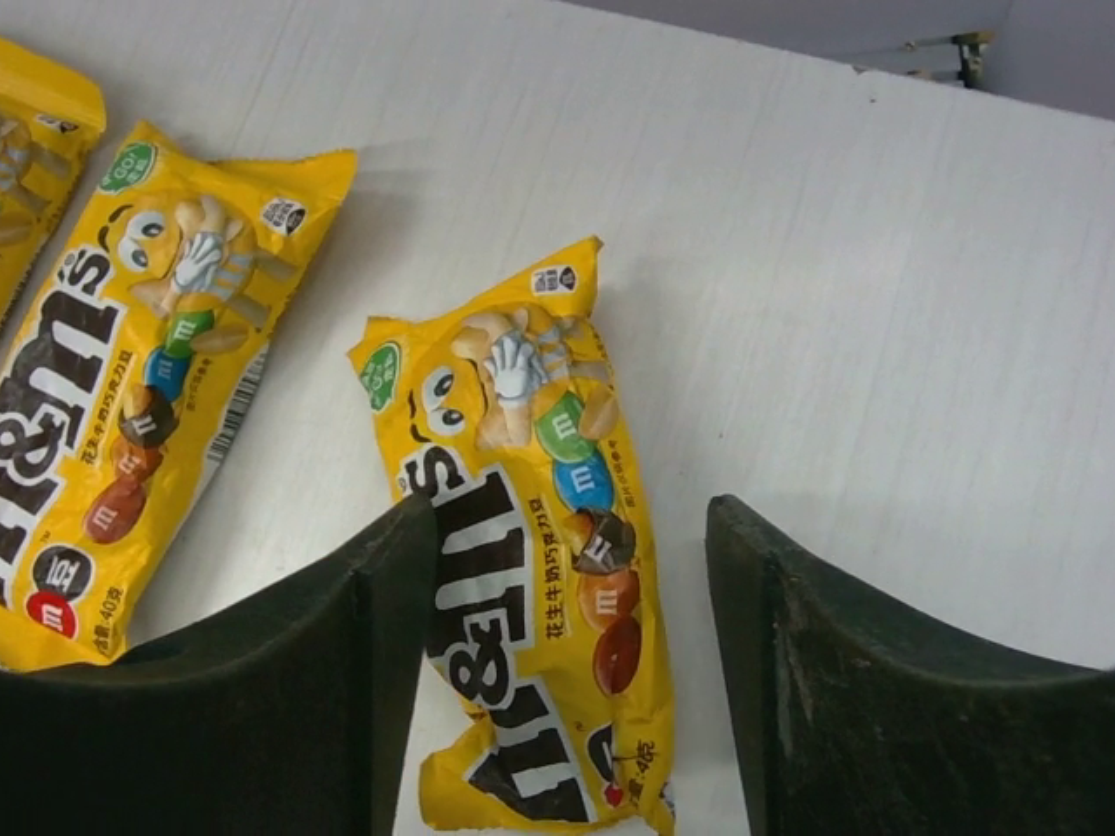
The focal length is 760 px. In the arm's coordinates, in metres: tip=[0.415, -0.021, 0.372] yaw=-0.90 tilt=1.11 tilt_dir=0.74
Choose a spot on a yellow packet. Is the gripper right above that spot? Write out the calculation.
Yellow packet: pixel (25, 556)
Spot straight below the gripper: (572, 507)
Error right in the image ≈ -0.117 m
Error up in the image ≈ -0.009 m
Image right, in the arm's axes = (cos(yaw), sin(yaw)) = (cos(-0.90), sin(-0.90)) = (0.622, -0.783)
Image up, in the arm's axes = (-sin(yaw), cos(yaw)) = (0.783, 0.622)
Move = error right * image right + error up * image up = -0.117 * (0.622, -0.783) + (-0.009) * (0.783, 0.622) = (-0.080, 0.086) m
Goal = tip + move = (0.415, -0.021) + (-0.080, 0.086) = (0.335, 0.065) m
Length of the move = sqrt((-0.080)^2 + 0.086^2) = 0.117 m
Lined up (within 0.02 m)? 0.117 >= 0.02, so no
